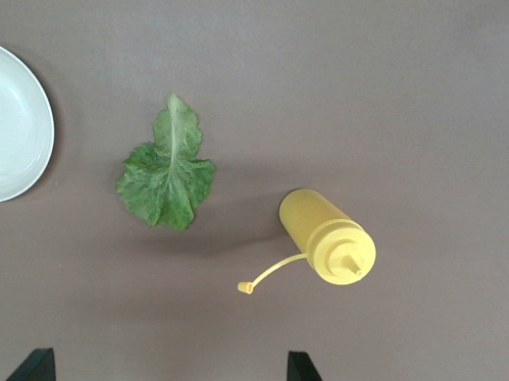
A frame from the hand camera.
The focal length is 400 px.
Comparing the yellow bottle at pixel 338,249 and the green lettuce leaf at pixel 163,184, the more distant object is the green lettuce leaf.
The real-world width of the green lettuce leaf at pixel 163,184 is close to 11 cm.
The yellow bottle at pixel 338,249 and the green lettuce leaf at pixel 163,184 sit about 24 cm from each other.
